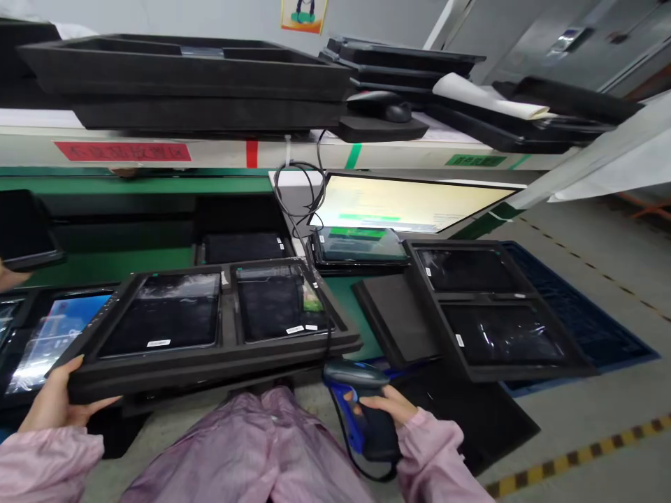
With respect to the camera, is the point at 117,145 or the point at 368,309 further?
the point at 368,309

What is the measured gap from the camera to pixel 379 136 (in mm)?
354

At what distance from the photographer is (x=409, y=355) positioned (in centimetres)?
55.9

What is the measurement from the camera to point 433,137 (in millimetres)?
428

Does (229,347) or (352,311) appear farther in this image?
(352,311)

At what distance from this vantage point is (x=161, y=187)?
77.3 cm

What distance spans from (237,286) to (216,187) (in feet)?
2.242

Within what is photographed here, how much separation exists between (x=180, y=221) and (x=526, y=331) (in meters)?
1.050

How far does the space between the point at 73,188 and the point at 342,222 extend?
101.4 centimetres

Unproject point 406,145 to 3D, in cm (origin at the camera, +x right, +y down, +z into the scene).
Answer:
(10.9, -22.4, 38.4)

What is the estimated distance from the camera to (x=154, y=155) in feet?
0.806

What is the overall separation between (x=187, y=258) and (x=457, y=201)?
87.2 centimetres

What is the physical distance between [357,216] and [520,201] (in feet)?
1.249

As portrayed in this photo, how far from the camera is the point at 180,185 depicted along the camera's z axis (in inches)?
32.50

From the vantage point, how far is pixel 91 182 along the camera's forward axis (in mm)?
702

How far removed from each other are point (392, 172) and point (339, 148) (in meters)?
0.175

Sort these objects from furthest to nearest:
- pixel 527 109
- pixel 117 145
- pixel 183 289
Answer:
1. pixel 183 289
2. pixel 527 109
3. pixel 117 145

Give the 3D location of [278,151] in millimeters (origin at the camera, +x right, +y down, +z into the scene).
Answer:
(-82, -189, 306)

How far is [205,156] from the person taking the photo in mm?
272

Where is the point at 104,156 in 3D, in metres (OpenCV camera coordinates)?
(-0.289, -0.159, 0.222)

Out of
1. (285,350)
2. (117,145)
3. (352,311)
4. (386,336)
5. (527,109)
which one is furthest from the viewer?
(352,311)

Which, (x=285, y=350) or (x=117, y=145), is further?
(x=285, y=350)

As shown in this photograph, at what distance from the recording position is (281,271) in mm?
543
